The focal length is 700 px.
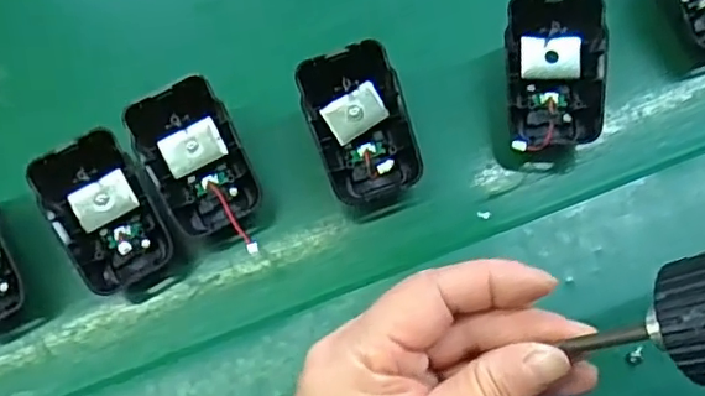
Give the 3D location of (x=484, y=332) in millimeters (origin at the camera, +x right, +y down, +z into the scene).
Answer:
(42, 43, 226)

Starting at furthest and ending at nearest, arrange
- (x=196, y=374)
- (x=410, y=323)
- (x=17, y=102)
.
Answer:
(x=17, y=102) > (x=196, y=374) > (x=410, y=323)

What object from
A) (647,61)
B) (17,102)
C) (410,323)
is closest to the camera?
(410,323)

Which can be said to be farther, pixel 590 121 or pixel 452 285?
pixel 590 121

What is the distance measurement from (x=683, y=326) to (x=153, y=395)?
0.226m

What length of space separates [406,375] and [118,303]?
0.582 feet

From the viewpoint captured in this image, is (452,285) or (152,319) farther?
(152,319)

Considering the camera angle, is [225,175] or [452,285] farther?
[225,175]

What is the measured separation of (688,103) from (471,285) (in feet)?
0.625

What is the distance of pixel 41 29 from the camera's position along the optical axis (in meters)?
0.836

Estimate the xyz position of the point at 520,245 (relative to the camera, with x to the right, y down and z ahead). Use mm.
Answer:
(78, 22, 328)

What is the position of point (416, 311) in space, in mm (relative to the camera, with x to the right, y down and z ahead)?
(19, 34, 211)

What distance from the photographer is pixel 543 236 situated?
12.79 inches

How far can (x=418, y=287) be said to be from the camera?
215 millimetres

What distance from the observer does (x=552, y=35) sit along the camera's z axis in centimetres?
32.7

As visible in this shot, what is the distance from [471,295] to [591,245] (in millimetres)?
123

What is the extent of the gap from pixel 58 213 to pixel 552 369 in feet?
0.752

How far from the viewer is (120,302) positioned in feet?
1.107

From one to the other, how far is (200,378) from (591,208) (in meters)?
0.193

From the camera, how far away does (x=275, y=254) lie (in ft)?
1.100

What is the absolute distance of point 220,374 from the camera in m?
0.314

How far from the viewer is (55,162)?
318mm

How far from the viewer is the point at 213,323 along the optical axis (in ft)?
1.086
